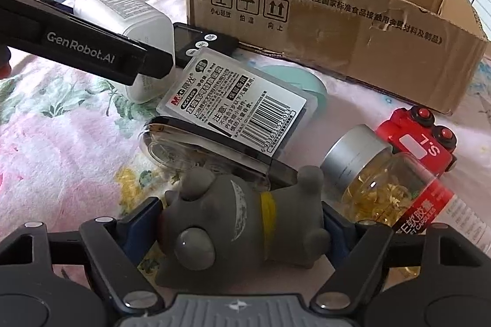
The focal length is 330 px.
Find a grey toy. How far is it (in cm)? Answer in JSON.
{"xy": [220, 230], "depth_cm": 10.8}
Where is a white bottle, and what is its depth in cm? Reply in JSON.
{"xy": [106, 6], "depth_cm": 19.6}
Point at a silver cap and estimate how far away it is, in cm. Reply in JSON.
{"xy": [354, 150], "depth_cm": 15.0}
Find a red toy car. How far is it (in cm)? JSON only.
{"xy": [410, 131], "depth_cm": 18.0}
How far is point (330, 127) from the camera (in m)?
0.217
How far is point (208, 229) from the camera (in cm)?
10.8
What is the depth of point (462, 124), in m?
0.229
